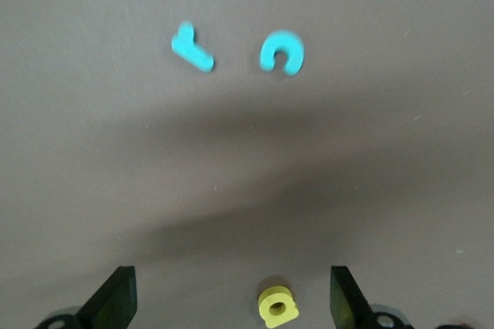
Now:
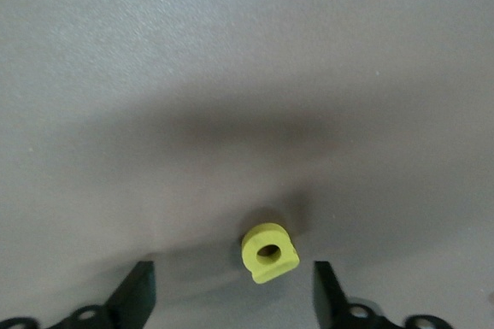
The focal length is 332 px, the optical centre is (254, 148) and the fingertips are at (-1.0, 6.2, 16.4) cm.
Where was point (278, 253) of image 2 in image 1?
[284, 307]
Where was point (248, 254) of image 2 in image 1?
[263, 308]
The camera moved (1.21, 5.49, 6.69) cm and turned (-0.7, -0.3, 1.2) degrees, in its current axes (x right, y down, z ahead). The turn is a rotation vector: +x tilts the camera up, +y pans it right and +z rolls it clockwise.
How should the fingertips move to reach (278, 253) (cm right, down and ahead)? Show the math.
In image 1: (284, 307)
Lens distortion: small
With the camera's turn undone = (284, 307) rotated by (0.7, 0.3, -1.2) degrees = (289, 301)
Disparity in y = 301 − 253 = 48 px
Pixels from centre = 301 − 148 = 153 px
Depth = (focal length × move down − pixels from centre × move ahead) ÷ disparity = (332 × 5.49 − 153 × 6.69) ÷ 48 = (1822.68 − 1023.57) ÷ 48 = 799.11 ÷ 48 = 16.6 cm
Right of the camera = (x − centre x) × depth ÷ focal length = (278 − 254) × 16.6 ÷ 332 = 1.2 cm
Down from the camera = (y − centre y) × depth ÷ focal length = (253 − 148) × 16.6 ÷ 332 = 5.3 cm
From the fingertips = (right, down, depth) − fingertips = (1.2, 5.3, 16.6) − (-1.0, 6.2, 16.4) = (2.2, -0.9, 0.2) cm
If I closed now, would that point be between the fingertips? maybe
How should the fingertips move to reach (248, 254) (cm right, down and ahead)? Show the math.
In image 1: (263, 308)
Lens distortion: small
With the camera's turn undone = (263, 308) rotated by (0.7, 0.3, -1.2) degrees = (268, 303)
Disparity in y = 303 − 254 = 49 px
Pixels from centre = 303 − 148 = 155 px
Depth = (focal length × move down − pixels from centre × move ahead) ÷ disparity = (332 × 5.49 − 155 × 6.69) ÷ 49 = (1822.68 − 1036.95) ÷ 49 = 785.73 ÷ 49 = 16.0 cm
Right of the camera = (x − centre x) × depth ÷ focal length = (248 − 254) × 16.0 ÷ 332 = -0.3 cm
Down from the camera = (y − centre y) × depth ÷ focal length = (254 − 148) × 16.0 ÷ 332 = 5.1 cm
From the fingertips = (right, down, depth) − fingertips = (-0.3, 5.1, 16.0) − (-1.0, 6.2, 16.4) = (0.7, -1.1, -0.4) cm
If I closed now, would that point be between the fingertips? maybe
